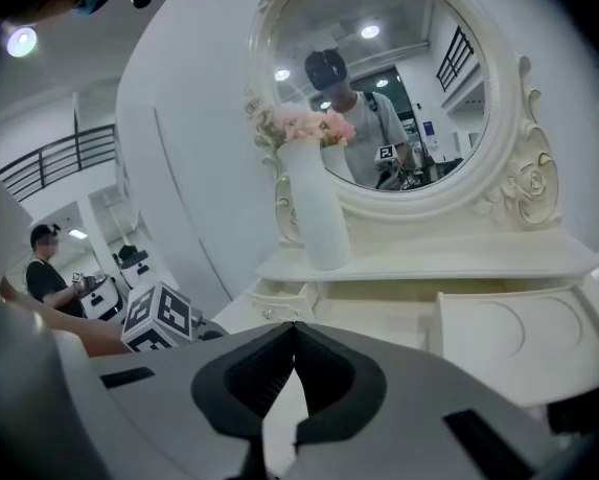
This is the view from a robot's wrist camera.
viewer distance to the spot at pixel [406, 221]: 27.6 cm.
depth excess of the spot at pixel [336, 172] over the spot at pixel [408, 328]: 13.6 cm.
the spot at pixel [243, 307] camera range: 41.7 cm.
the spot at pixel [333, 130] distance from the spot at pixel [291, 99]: 18.5 cm.
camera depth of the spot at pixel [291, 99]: 32.1 cm.
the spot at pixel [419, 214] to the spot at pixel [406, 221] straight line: 2.8 cm.
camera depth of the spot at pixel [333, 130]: 25.2 cm.
